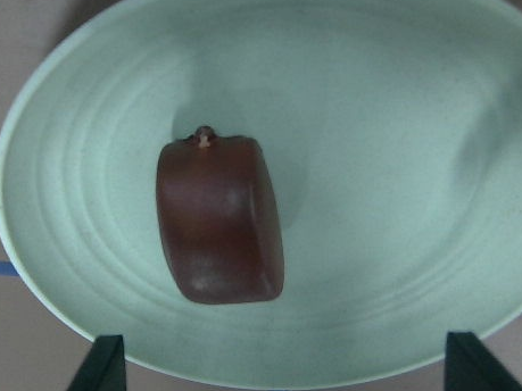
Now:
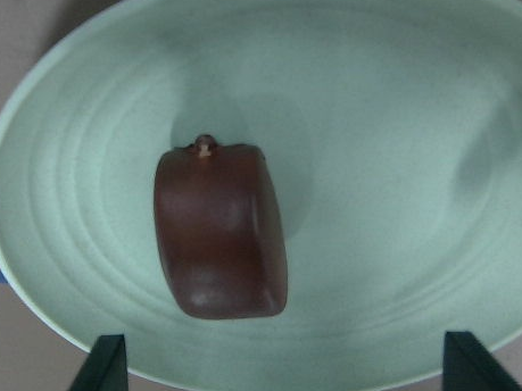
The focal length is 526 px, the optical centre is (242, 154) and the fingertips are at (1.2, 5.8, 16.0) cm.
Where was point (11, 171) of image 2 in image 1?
[21, 161]
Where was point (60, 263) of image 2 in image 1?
[66, 253]
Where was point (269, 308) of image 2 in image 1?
[266, 292]
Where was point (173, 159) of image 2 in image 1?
[174, 150]
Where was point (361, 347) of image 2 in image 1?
[357, 337]
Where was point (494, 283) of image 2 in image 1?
[483, 273]
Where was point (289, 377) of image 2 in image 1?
[288, 367]
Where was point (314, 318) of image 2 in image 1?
[311, 310]
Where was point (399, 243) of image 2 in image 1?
[392, 234]
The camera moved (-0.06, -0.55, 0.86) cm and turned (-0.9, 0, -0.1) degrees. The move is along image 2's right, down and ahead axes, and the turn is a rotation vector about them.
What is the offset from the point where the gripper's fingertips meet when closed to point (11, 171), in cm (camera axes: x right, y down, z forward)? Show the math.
Match in image 1: (21, 161)
Lens distortion: small
Without the rotation = (21, 161) rotated by (0.9, 0, 0.1) degrees = (21, 152)
Disparity in y = 152 - 171 = -19 px
Pixels from centre = 152 - 154 = -2 px
Depth = (focal length * move down - pixels from centre * move ahead) / disparity = (526 * (-0.55) - (-2) * 0.86) / (-19) = (-289.3 - (-1.72)) / (-19) = -287.58 / (-19) = 15.1 cm
Right of the camera = (x - centre x) * depth / focal length = (11 - 242) * 15.1 / 526 = -6.6 cm
Down from the camera = (y - centre y) * depth / focal length = (171 - 154) * 15.1 / 526 = 0.5 cm
Offset = (right, down, depth) - fingertips = (-6.6, 0.5, 15.1) - (1.2, 5.8, 16.0) = (-7.8, -5.3, -0.9) cm
Between the fingers? no
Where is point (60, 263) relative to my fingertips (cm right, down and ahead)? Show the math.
Match in image 1: (66, 253)
Lens distortion: small
Without the rotation = (66, 253) rotated by (0.9, 0, 0.1) degrees = (66, 244)
Disparity in y = 244 - 263 = -19 px
Pixels from centre = 244 - 154 = 90 px
Depth = (focal length * move down - pixels from centre * move ahead) / disparity = (526 * (-0.55) - 90 * 0.86) / (-19) = (-289.3 - 77.4) / (-19) = -366.7 / (-19) = 19.3 cm
Right of the camera = (x - centre x) * depth / focal length = (60 - 242) * 19.3 / 526 = -6.7 cm
Down from the camera = (y - centre y) * depth / focal length = (263 - 154) * 19.3 / 526 = 4.0 cm
Offset = (right, down, depth) - fingertips = (-6.7, 4.0, 19.3) - (1.2, 5.8, 16.0) = (-7.9, -1.8, 3.3) cm
Between the fingers? no
